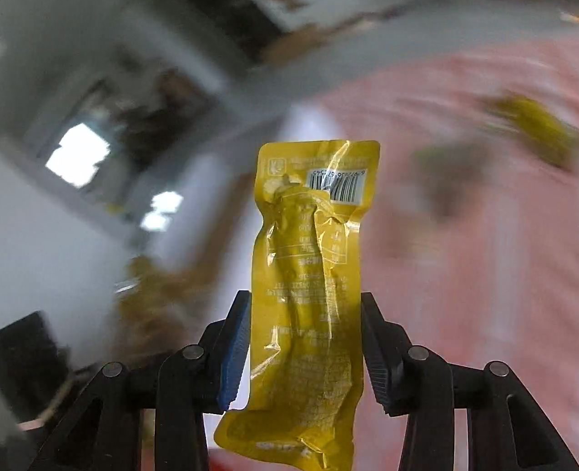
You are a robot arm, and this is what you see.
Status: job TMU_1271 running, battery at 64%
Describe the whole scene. A yellow packet with a barcode label near its top is held upright between two black gripper fingers. Behind it is a blurred pinkish surface with a few indistinct items on it, including something yellow toward the right. On the left are a pale box-like shape, grey areas and some bright patches of light.
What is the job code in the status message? TMU_1271
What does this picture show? A black two-fingered gripper is holding a shiny yellow plastic packet above a blurred pinkish surface.
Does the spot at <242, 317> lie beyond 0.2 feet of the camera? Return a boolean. true
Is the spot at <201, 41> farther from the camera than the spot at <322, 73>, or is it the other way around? the spot at <201, 41>
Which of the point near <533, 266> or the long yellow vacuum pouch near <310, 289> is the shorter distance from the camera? the long yellow vacuum pouch
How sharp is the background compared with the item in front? The background is very blurry, while the item in front is much sharper.
